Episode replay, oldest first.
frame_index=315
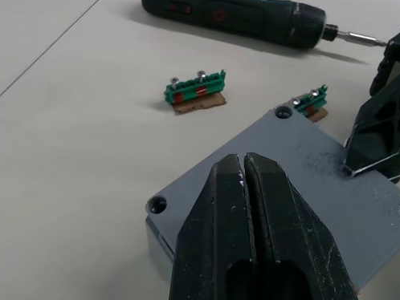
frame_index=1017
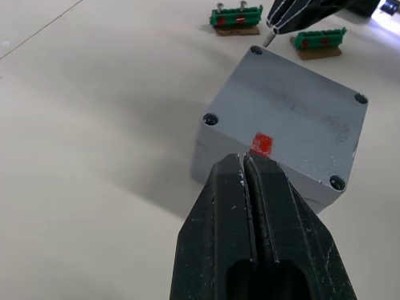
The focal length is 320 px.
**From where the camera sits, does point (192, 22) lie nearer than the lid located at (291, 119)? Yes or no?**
No.

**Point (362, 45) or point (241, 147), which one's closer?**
point (241, 147)

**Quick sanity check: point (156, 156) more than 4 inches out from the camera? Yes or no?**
Yes.

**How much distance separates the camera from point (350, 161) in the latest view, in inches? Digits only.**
6.1

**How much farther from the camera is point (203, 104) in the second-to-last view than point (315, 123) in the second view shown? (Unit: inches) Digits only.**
2.9

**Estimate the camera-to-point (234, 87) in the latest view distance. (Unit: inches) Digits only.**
6.7

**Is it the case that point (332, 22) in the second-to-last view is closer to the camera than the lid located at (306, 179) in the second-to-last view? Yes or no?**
No.

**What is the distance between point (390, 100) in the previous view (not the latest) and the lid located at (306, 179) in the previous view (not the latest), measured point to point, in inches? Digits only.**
2.1

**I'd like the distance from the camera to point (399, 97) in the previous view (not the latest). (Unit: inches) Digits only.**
5.1

